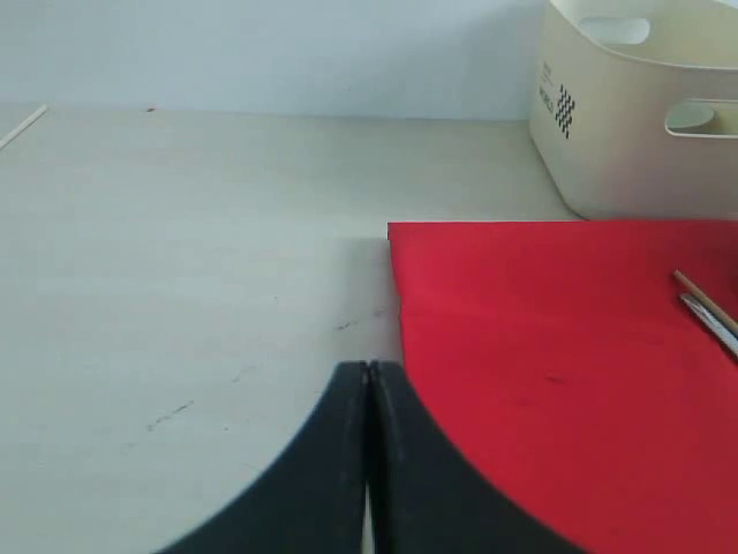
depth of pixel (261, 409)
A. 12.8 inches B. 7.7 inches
A.
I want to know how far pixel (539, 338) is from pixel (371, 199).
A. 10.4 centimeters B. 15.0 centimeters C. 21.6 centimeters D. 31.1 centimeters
C.
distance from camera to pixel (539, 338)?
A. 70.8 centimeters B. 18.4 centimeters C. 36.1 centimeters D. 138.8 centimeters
C.
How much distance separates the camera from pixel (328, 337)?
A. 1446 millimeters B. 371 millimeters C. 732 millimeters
B.
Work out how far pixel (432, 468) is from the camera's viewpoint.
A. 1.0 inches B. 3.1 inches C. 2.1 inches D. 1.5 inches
B.
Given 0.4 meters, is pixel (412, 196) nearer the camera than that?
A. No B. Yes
A.
